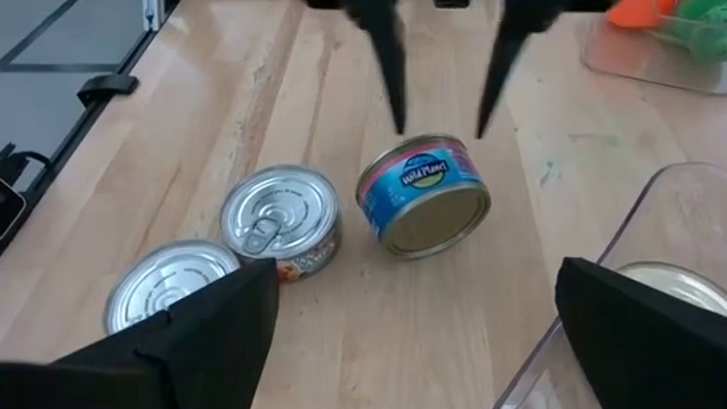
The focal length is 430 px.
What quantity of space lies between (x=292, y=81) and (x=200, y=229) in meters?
0.201

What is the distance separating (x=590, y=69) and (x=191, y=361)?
0.491 m

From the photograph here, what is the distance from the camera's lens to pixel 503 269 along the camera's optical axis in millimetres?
303

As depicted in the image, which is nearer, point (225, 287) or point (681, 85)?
point (225, 287)

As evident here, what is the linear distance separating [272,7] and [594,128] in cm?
43.0

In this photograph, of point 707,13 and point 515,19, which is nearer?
point 515,19

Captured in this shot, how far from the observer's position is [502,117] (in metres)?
0.405

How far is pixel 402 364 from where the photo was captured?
265mm

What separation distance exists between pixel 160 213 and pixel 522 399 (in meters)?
0.299

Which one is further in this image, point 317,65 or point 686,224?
point 317,65

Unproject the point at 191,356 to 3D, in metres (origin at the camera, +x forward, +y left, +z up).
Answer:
(0.067, 0.026, -0.023)

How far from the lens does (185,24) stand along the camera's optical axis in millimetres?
559

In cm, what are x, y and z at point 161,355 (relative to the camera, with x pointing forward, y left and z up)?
(6.1, 2.8, -2.1)

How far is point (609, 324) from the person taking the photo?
8.3 centimetres

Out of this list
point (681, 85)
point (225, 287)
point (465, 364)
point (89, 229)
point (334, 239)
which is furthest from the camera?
point (681, 85)

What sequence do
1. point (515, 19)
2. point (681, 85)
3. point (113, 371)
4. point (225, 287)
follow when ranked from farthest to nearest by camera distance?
point (681, 85) > point (515, 19) > point (225, 287) > point (113, 371)

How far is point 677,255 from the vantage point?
11.82 inches

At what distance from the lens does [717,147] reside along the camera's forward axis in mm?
363

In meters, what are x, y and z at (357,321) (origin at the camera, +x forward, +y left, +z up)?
(0.285, 0.004, -0.077)

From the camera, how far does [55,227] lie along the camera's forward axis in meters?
0.354

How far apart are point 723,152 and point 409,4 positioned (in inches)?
15.15

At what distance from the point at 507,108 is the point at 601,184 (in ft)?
0.379

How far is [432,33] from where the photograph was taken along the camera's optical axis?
0.508 meters
